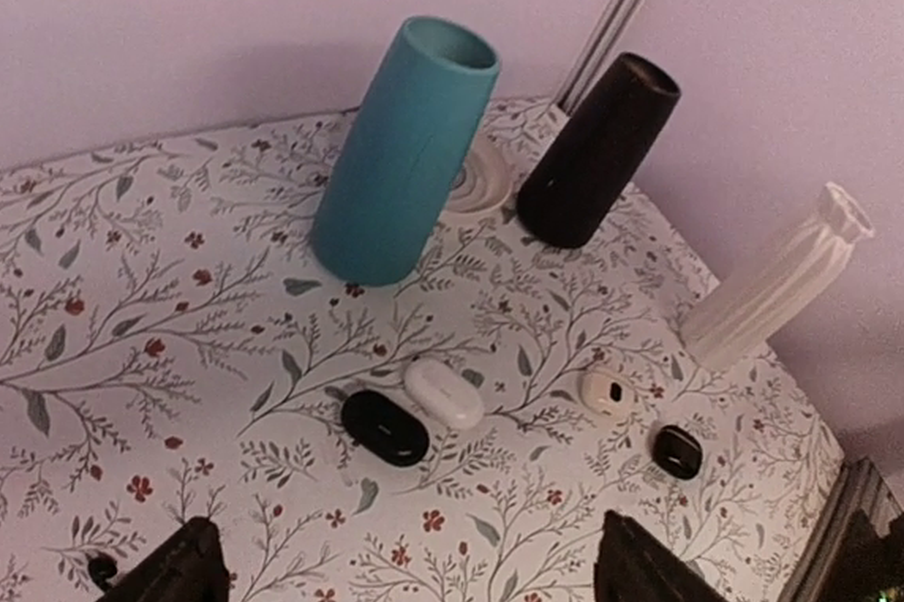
[request] Would the black oval pod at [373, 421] need a longer hook than the black vase to pull it in to the camera?
[reply] no
[request] On a crowded shelf, which would be easier to squeeze into a gap, the black oval pod or the black vase?
[reply] the black oval pod
[request] Taking image rows numbered from the bottom, is the row of the black vase minus the row of the black oval pod negative or positive?
[reply] positive
[request] For a close-range photo scan at the same distance, which of the black oval pod or the black vase would take fewer shots to cover completely?
[reply] the black oval pod
[request] Which side of the black vase, left or right, should a spoon go if it must sit between the black vase and the black oval pod in the picture?
[reply] left
[request] Leave the leftmost of the two items and take the other. Which one gets taken, the black oval pod or the black vase?
[reply] the black vase
